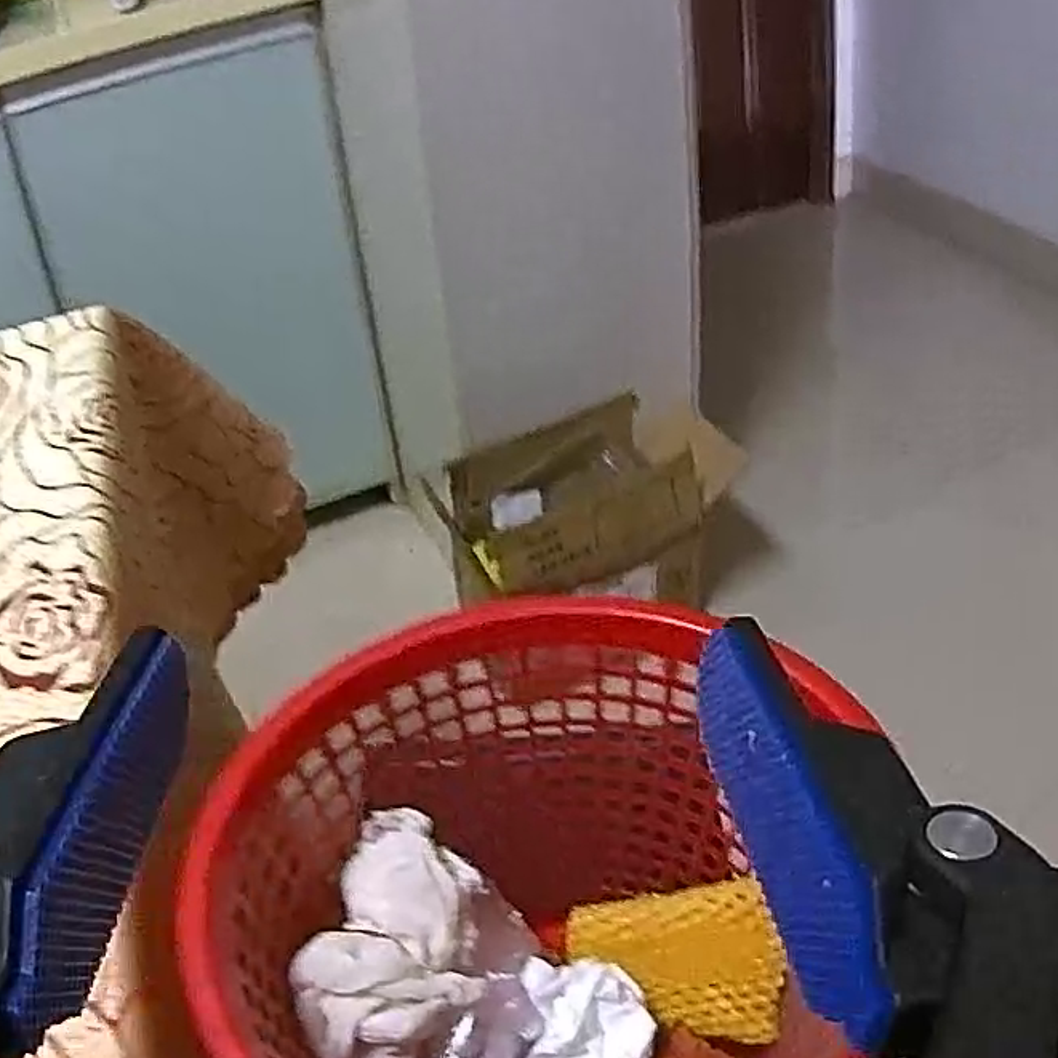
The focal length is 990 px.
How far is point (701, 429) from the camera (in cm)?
114.6
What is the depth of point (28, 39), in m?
1.019
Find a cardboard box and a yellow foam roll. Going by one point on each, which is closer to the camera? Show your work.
Cardboard box: pixel (609, 493), depth: about 105.1 cm
Yellow foam roll: pixel (706, 948), depth: about 27.9 cm
Compare the depths: 27.9 < 105.1
Closer: yellow foam roll
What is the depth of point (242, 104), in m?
1.108
